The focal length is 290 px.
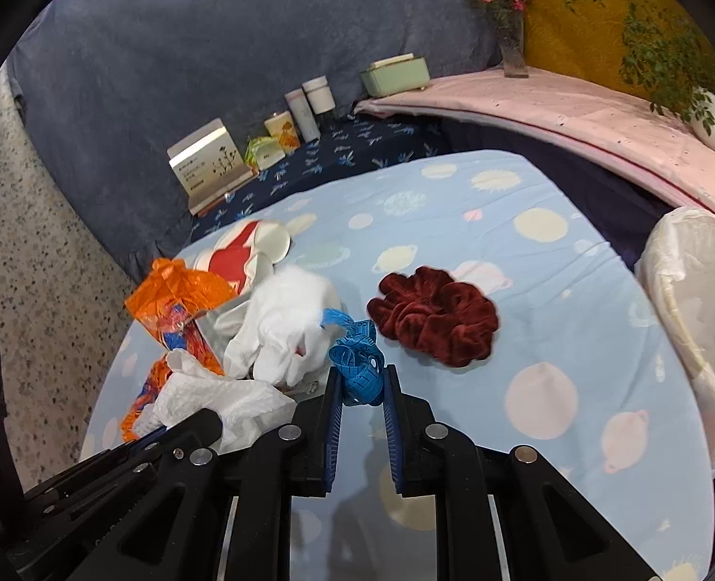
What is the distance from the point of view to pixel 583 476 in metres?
0.10

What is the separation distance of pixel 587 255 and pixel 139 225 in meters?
1.06

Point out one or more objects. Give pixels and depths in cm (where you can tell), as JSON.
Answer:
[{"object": "white bag", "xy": [691, 313]}, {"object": "bunched blue measuring tape", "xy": [359, 365], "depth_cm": 11.8}, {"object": "dark red scrunchie", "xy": [434, 315], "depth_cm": 16.8}]

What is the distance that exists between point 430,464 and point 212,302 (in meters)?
0.25

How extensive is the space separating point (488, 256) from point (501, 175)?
159 millimetres

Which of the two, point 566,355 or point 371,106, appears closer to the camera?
point 566,355

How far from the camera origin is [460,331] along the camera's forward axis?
0.16 m

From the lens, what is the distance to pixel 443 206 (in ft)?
0.98

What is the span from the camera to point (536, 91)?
1.677 feet

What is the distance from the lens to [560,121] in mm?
311

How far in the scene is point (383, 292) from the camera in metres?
0.21

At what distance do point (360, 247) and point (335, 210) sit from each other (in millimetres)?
100

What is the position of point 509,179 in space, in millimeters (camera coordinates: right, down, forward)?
(182, -136, 300)

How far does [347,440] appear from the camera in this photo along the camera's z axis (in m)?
0.16

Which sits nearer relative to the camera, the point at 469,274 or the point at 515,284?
the point at 515,284

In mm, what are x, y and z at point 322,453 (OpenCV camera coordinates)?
(-10, 44, 70)

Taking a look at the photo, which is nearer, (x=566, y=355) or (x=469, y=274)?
(x=566, y=355)

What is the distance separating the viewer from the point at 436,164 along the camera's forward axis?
38.1 centimetres
